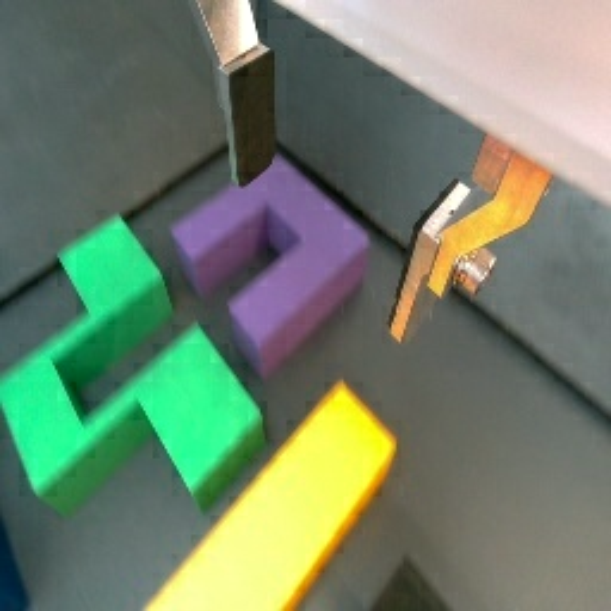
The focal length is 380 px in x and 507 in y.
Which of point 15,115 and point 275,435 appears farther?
point 15,115

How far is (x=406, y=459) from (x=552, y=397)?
0.10m

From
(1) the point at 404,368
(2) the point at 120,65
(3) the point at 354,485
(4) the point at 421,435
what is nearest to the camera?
(3) the point at 354,485

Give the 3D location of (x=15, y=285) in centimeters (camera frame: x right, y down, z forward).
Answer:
(-20.2, -1.2, 26.5)

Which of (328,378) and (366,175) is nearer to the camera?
(328,378)

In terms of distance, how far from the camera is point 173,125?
0.32m

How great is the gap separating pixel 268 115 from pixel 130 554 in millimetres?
176

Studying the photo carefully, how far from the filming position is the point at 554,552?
194mm

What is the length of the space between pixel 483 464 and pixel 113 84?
332 mm

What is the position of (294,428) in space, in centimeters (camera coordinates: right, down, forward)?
(-0.2, 5.4, 22.5)

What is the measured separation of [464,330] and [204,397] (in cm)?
17.8

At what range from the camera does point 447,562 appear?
19.1cm

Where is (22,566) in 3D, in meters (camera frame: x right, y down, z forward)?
(-0.140, 0.099, 0.188)

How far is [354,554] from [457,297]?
15.7cm

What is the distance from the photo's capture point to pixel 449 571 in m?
0.19

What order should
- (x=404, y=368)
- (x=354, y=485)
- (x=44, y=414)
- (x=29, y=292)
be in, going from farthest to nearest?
1. (x=29, y=292)
2. (x=404, y=368)
3. (x=44, y=414)
4. (x=354, y=485)

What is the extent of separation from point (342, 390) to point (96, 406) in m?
0.15

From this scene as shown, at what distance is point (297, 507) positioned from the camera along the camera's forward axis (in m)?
0.17

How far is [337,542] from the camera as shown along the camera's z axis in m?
0.18

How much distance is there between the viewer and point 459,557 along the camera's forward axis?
19.2cm

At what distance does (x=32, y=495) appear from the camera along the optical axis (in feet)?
0.67

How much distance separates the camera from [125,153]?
0.30 meters
